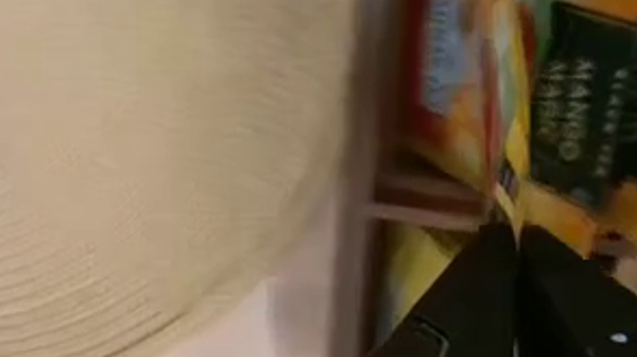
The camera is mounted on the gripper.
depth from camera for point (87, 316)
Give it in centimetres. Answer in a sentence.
The estimated depth of point (87, 316) from the camera is 27 centimetres.
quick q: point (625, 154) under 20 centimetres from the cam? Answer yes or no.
Yes.
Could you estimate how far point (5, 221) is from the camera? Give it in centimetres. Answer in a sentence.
Point (5, 221) sits 27 centimetres from the camera.
